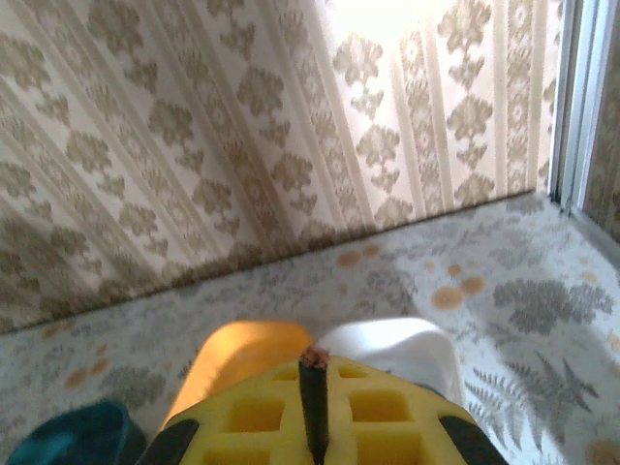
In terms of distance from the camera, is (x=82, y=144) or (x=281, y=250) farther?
(x=281, y=250)

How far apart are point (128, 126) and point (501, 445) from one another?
61.4 cm

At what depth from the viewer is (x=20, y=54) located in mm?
484

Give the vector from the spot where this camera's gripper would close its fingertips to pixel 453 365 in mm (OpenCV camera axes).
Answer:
(150, 108, 310)

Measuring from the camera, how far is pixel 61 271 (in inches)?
28.07

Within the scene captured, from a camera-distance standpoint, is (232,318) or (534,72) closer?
(534,72)

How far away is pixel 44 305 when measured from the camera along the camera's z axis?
0.77 metres

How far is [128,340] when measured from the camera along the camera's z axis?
66.1 cm

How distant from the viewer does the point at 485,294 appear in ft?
1.69

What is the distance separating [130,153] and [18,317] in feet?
1.63

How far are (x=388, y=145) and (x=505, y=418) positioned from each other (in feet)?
1.29

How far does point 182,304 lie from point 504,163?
60.8 cm

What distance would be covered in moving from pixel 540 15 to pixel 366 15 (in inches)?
8.89

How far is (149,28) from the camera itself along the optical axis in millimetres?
472

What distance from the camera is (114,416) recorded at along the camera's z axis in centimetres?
50.2

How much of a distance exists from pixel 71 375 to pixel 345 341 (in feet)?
1.63

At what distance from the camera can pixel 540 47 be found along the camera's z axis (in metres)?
0.51

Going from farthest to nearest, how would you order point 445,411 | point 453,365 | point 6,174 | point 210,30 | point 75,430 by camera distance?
point 6,174 > point 75,430 > point 210,30 > point 453,365 > point 445,411

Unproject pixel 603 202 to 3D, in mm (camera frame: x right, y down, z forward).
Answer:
(443, -45, 571)

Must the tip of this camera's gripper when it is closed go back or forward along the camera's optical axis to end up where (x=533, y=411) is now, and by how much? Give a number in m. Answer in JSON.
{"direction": "forward", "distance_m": 0.296}

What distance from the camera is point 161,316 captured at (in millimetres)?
684

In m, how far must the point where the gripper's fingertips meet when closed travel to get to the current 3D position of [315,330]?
0.47

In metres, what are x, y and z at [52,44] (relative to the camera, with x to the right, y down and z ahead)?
(-0.332, -0.240, 0.478)

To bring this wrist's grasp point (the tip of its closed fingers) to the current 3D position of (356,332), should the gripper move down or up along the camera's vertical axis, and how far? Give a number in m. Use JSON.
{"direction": "down", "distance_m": 0.088}

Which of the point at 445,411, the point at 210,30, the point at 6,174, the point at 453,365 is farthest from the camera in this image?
the point at 6,174

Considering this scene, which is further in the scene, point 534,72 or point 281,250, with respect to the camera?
point 281,250

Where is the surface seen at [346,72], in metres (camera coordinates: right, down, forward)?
(0.046, -0.219, 0.517)
